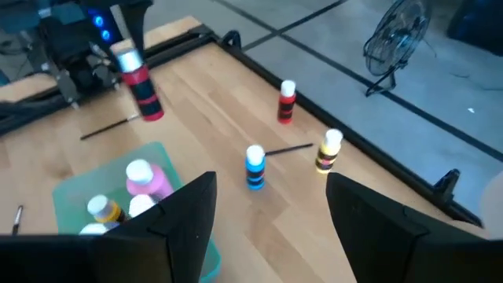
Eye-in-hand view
**Question:** Going straight to the white cap at (138, 169) from the small red-labelled paint bottle at (287, 97), does the wrist move toward the image's left or right side?
**Answer:** Left

**Question:** Turned a quarter turn clockwise, would the big pink bottle at (147, 181) sit above the small red-labelled paint bottle at (287, 97) in the picture?
**Answer:** Yes

**Question:** Calling sorted(objects, key=lambda o: o.y) on pixel coordinates with y pointing down, which is first, the white cap at (138, 169) or the small red-labelled paint bottle at (287, 97)?
**Answer:** The small red-labelled paint bottle

**Question:** Were both items moved onto the same ray from the camera without changing their distances, which would be the occluder, the small red-labelled paint bottle at (287, 97) or the white cap at (138, 169)?
**Answer:** The white cap

**Question:** If you push the white cap at (138, 169) sideways from its right side, as seen from the camera, does it move away from the gripper or toward the gripper?
**Answer:** Away from the gripper

**Question:** Turned upside down by a half turn, would the image show the big pink bottle at (147, 181) in its right half?
**Answer:** Yes

